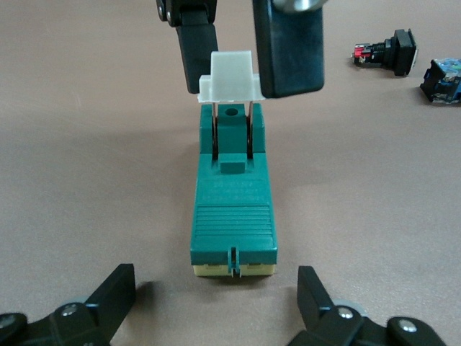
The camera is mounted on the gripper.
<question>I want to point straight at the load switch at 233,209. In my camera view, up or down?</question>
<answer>up</answer>
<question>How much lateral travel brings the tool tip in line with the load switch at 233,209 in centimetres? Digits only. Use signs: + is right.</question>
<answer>1.0</answer>
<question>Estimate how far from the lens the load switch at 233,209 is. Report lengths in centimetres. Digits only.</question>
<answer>14.9</answer>
